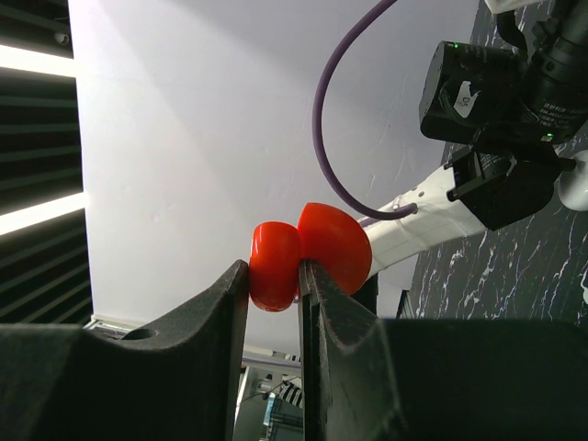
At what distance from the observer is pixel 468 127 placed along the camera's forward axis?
0.281 metres

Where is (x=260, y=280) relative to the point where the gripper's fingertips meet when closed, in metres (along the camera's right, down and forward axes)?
(-0.005, 0.005, -0.013)

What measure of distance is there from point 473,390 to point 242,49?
3.018ft

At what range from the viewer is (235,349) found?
0.101 meters

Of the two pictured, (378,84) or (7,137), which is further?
(7,137)

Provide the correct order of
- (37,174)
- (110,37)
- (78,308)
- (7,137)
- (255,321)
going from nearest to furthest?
1. (110,37)
2. (255,321)
3. (7,137)
4. (37,174)
5. (78,308)

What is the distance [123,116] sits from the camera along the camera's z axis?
36.95 inches

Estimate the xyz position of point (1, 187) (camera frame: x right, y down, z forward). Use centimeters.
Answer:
(-170.2, -20.9, 207.3)

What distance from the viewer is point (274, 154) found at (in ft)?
2.956

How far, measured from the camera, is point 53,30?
227.4cm

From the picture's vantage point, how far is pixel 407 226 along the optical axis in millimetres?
366

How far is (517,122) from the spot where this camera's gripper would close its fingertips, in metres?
0.234

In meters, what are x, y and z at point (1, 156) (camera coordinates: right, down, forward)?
(-1.682, -0.386, 2.049)

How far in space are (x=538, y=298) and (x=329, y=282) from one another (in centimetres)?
32.9

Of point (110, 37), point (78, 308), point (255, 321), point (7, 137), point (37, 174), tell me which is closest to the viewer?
point (110, 37)

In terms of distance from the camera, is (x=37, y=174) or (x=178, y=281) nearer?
(x=178, y=281)

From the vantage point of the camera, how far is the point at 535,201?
11.72 inches

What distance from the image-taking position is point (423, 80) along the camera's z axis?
790 millimetres

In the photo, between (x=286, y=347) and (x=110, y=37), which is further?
(x=286, y=347)

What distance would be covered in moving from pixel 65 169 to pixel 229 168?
2.154 meters

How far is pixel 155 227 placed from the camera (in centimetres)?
102.1

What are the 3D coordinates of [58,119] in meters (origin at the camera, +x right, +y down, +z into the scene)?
(-1.624, -0.715, 2.457)

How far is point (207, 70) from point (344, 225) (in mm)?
840

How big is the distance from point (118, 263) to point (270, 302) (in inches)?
42.41

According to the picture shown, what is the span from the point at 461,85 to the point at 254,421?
1.284 m

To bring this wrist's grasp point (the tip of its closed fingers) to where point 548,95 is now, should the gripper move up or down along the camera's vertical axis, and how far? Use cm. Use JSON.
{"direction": "up", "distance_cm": 10.6}

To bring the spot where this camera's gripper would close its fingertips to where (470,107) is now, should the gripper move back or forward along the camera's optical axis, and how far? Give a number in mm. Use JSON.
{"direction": "forward", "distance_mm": 118}
